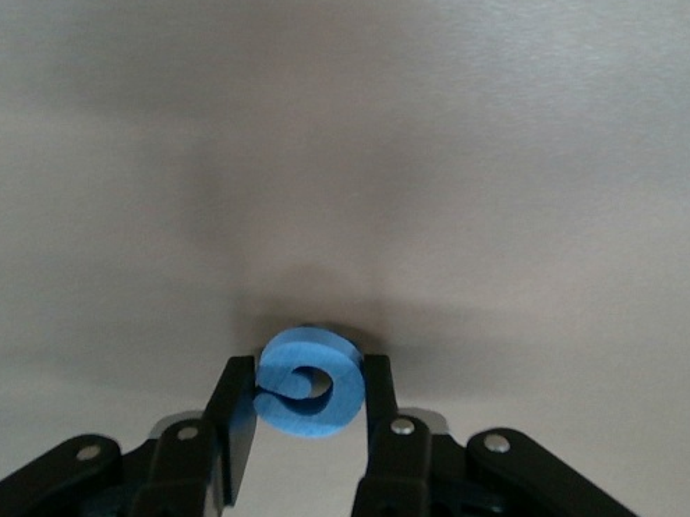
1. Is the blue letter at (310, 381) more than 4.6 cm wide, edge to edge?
no
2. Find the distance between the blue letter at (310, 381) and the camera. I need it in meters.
0.151
